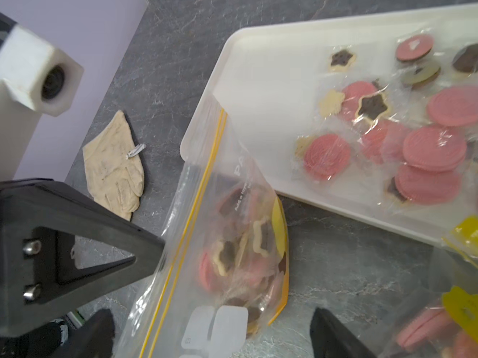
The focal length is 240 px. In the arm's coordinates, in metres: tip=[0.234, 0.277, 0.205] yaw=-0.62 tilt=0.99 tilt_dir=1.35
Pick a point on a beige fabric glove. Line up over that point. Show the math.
Beige fabric glove: at (115, 176)
Going straight down, the gripper lands at: (308, 312)
Offset right in the picture ≈ -0.318 m
Offset up in the picture ≈ 0.211 m
Picture right, in the arm's axes = (cos(yaw), sin(yaw)) = (cos(-0.62), sin(-0.62)) = (0.814, -0.581)
Picture up, in the arm's axes = (-sin(yaw), cos(yaw)) = (0.581, 0.814)
Move = offset right × picture right + offset up × picture up = -0.318 × (0.814, -0.581) + 0.211 × (0.581, 0.814) = (-0.136, 0.357) m
Target = tip + move = (0.234, 0.277) + (-0.136, 0.357) = (0.098, 0.634) m
Length of the move = √((-0.136)² + 0.357²) = 0.382 m
Already lined up (within 0.02 m)? 0.382 ≥ 0.02, so no
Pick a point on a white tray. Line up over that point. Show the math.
White tray: at (267, 71)
Going straight down, the gripper lands at: (308, 312)
Offset right in the picture ≈ -0.012 m
Offset up in the picture ≈ 0.303 m
Picture right, in the arm's axes = (cos(yaw), sin(yaw)) = (cos(-0.62), sin(-0.62)) = (0.814, -0.581)
Picture up, in the arm's axes = (-sin(yaw), cos(yaw)) = (0.581, 0.814)
Move = offset right × picture right + offset up × picture up = -0.012 × (0.814, -0.581) + 0.303 × (0.581, 0.814) = (0.166, 0.254) m
Target = tip + move = (0.234, 0.277) + (0.166, 0.254) = (0.400, 0.531) m
Length of the move = √(0.166² + 0.254²) = 0.303 m
Already lined up (within 0.02 m)? 0.303 ≥ 0.02, so no
